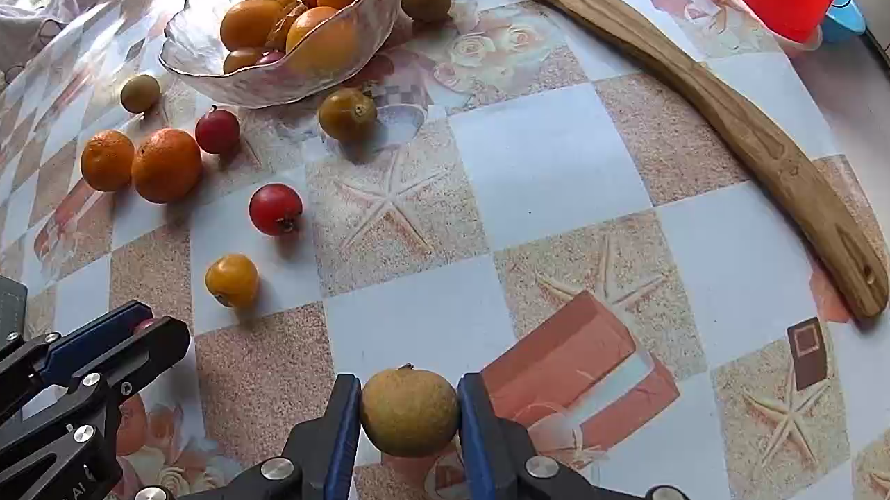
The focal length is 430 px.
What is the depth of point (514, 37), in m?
0.174
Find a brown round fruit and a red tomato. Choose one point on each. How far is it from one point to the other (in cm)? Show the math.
Brown round fruit: at (141, 90), depth: about 21.4 cm
Red tomato: at (276, 206), depth: about 16.1 cm
Offset across the image: about 15.0 cm
Depth offset = 21.4 - 16.1 = 5.3 cm
Distance = sqrt(offset across the image^2 + depth offset^2) = sqrt(15.0^2 + 5.3^2) = 15.9 cm
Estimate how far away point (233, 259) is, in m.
0.157
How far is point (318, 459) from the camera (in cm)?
8.3
